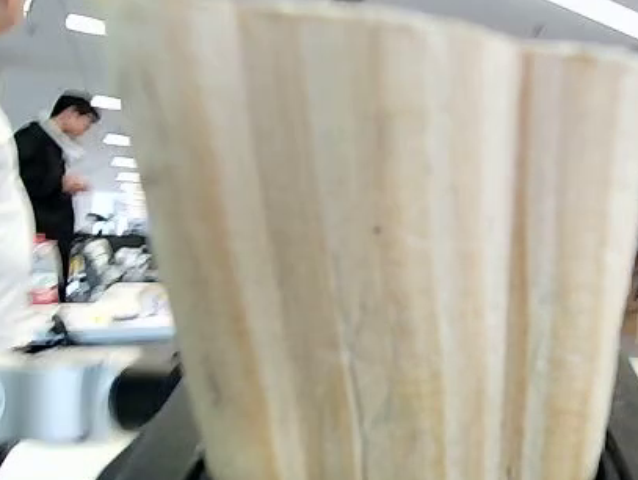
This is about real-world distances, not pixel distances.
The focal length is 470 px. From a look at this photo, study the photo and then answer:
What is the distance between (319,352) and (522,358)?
0.023m

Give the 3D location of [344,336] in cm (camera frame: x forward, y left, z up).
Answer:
(5.2, -0.3, -1.1)

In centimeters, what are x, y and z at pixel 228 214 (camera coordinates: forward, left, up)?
(5.1, 0.9, 0.2)

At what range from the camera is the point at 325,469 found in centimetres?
5.4

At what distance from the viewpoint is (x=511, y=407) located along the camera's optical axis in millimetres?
51

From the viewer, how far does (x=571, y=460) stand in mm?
50

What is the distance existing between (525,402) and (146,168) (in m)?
0.048

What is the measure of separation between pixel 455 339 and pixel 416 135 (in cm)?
2.2

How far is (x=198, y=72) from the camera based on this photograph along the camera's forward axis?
46mm

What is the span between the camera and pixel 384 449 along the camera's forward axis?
53 mm

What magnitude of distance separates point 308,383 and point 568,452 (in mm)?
32

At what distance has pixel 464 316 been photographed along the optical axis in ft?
0.165

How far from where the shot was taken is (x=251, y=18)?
0.145 feet

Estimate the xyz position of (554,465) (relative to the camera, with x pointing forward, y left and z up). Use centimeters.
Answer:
(5.1, -2.8, -2.7)

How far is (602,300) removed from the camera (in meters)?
0.049

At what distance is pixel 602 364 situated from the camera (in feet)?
0.164

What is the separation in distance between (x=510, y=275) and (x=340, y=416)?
0.083ft
